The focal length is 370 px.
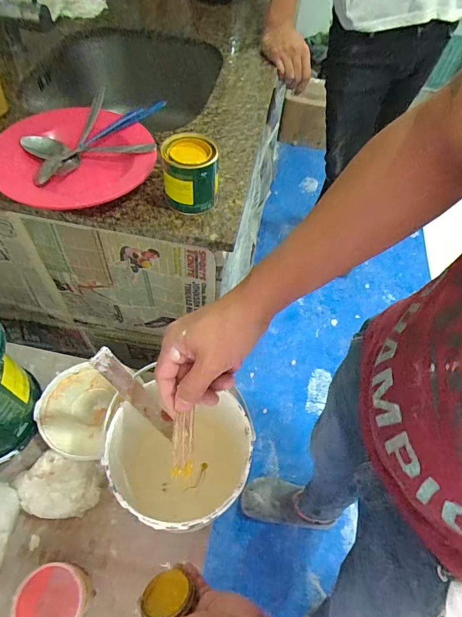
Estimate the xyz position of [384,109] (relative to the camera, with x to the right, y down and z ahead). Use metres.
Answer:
(0.473, -0.613, 1.137)

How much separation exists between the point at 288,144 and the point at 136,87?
1556mm

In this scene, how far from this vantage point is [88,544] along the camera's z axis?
1.835ft

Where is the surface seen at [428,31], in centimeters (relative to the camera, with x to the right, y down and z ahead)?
(50.8, -71.4, 95.1)

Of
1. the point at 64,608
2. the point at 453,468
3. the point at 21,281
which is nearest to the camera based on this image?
the point at 453,468

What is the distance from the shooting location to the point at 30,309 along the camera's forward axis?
80.0 cm

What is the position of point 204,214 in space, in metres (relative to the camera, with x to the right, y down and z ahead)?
(-0.036, -0.129, 0.508)

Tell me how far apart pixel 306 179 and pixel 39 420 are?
192.5cm

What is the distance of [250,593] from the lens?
1026 millimetres

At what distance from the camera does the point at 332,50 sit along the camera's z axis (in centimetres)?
100.0

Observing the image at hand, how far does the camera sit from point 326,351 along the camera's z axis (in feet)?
4.832

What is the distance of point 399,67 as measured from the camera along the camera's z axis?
40.02 inches

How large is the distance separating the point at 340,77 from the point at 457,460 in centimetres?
110.6

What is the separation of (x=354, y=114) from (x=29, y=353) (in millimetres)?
1100

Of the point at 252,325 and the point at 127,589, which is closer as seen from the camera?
the point at 252,325

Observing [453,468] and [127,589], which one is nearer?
[453,468]

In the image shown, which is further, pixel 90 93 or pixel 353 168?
pixel 90 93

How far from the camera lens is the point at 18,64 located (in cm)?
73.7

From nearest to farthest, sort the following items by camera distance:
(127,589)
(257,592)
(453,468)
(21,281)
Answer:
(453,468), (127,589), (21,281), (257,592)

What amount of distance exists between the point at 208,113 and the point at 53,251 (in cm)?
36.0

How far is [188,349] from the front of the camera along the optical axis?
361mm

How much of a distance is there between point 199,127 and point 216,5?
58.5 centimetres

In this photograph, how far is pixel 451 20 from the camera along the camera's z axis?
3.162ft
